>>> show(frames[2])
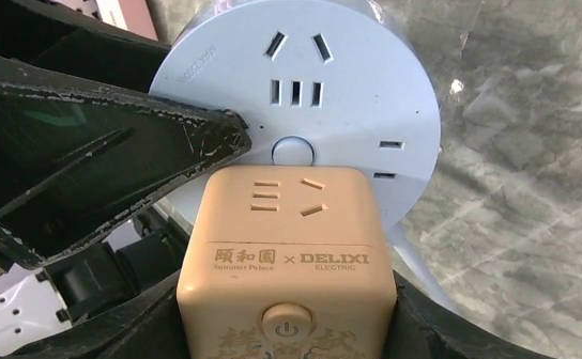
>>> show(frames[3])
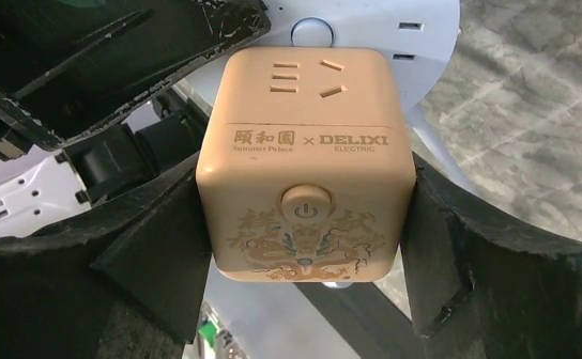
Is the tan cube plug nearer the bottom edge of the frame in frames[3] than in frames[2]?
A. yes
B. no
B
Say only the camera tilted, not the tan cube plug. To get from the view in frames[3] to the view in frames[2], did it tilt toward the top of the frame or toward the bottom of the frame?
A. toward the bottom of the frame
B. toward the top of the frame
B
